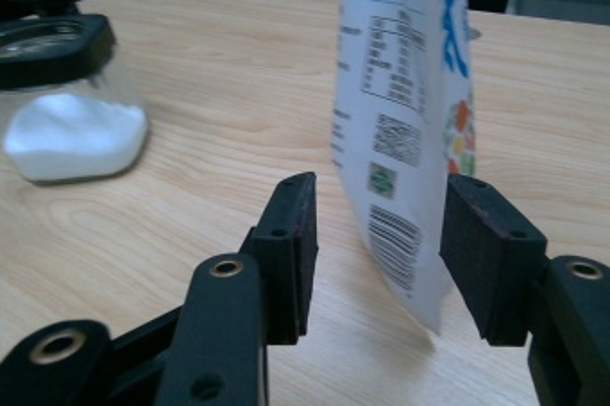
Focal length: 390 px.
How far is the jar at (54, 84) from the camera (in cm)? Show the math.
Physical span ≈ 10.3 cm
Edges: (46, 16), (67, 180)
Span in the image = √((67 − 46)² + (180 − 16)²) = 165 px
Depth = focal length × physical span ÷ span in the image = 390 × 10.3 ÷ 165 = 24.3 cm
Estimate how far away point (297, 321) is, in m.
0.077
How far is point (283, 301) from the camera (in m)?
0.075
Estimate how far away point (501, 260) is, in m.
0.073
